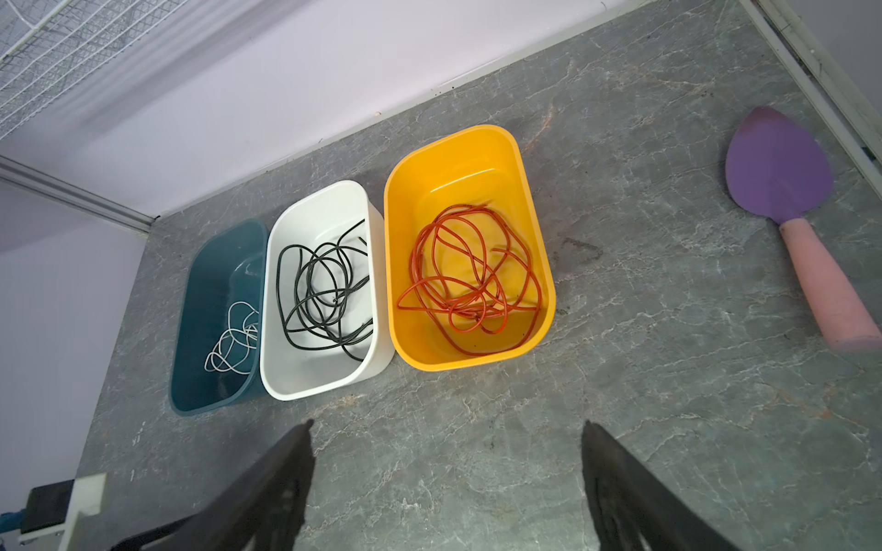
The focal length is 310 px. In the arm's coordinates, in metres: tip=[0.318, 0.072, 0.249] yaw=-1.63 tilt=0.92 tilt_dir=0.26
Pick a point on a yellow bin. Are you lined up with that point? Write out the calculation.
Yellow bin: at (470, 167)
Spot straight below the gripper: (537, 413)
Offset right in the picture ≈ -0.048 m
Offset up in the picture ≈ 0.270 m
Picture right, in the arm's axes = (cos(yaw), sin(yaw)) = (cos(-1.63), sin(-1.63)) = (-0.059, -0.998)
Picture up, in the arm's axes = (-sin(yaw), cos(yaw)) = (0.998, -0.059)
Move = offset right · picture right + offset up · picture up = -0.048 · (-0.059, -0.998) + 0.270 · (0.998, -0.059) = (0.272, 0.032) m
New position = tip + move = (0.318, 0.072) + (0.272, 0.032) = (0.590, 0.104) m
Length of the move = √(0.272² + 0.032²) = 0.274 m
Lined up (within 0.02 m)? 0.274 ≥ 0.02, so no
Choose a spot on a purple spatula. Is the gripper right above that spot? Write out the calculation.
Purple spatula: at (779, 177)
Spot straight below the gripper: (537, 413)
Offset right in the picture ≈ 0.236 m
Offset up in the picture ≈ 0.182 m
Picture right, in the arm's axes = (cos(yaw), sin(yaw)) = (cos(-1.63), sin(-1.63)) = (-0.059, -0.998)
Picture up, in the arm's axes = (-sin(yaw), cos(yaw)) = (0.998, -0.059)
Move = offset right · picture right + offset up · picture up = 0.236 · (-0.059, -0.998) + 0.182 · (0.998, -0.059) = (0.168, -0.246) m
New position = tip + move = (0.318, 0.072) + (0.168, -0.246) = (0.486, -0.174) m
Length of the move = √(0.168² + (-0.246)²) = 0.298 m
Lined up (within 0.02 m)? 0.298 ≥ 0.02, so no
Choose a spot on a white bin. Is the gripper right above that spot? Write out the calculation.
White bin: at (298, 373)
Spot straight below the gripper: (537, 413)
Offset right in the picture ≈ -0.279 m
Offset up in the picture ≈ 0.043 m
Picture right, in the arm's axes = (cos(yaw), sin(yaw)) = (cos(-1.63), sin(-1.63)) = (-0.059, -0.998)
Picture up, in the arm's axes = (-sin(yaw), cos(yaw)) = (0.998, -0.059)
Move = offset right · picture right + offset up · picture up = -0.279 · (-0.059, -0.998) + 0.043 · (0.998, -0.059) = (0.059, 0.276) m
New position = tip + move = (0.318, 0.072) + (0.059, 0.276) = (0.377, 0.348) m
Length of the move = √(0.059² + 0.276²) = 0.282 m
Lined up (within 0.02 m)? 0.282 ≥ 0.02, so no
